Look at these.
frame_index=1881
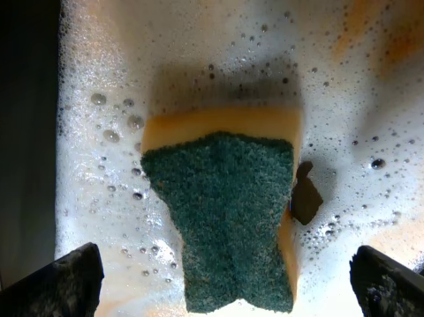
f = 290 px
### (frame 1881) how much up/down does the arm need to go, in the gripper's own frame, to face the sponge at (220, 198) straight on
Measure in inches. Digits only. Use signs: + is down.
-0.8

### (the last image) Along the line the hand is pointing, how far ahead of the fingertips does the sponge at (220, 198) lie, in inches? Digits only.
0.3

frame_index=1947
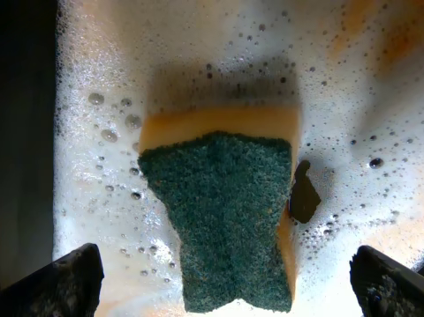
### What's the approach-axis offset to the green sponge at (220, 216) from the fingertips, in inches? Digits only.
0.3

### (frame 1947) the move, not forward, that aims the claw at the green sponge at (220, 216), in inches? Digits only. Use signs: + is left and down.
0.0, -0.5

